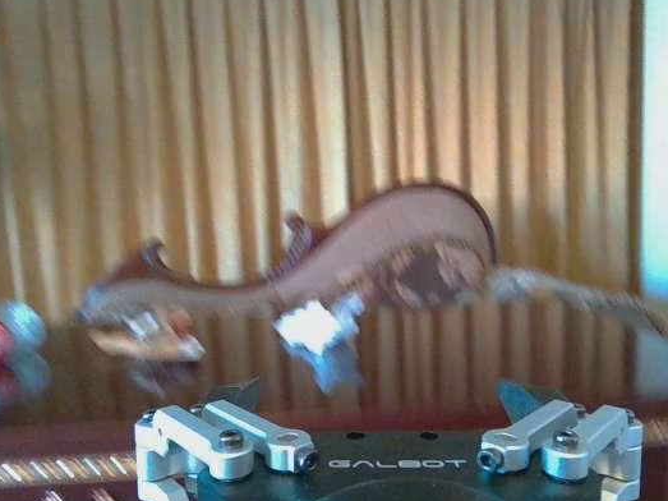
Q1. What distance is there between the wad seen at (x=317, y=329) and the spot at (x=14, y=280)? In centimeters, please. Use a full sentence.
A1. The 3D distance between the wad seen at (x=317, y=329) and the spot at (x=14, y=280) comes to 250 cm.

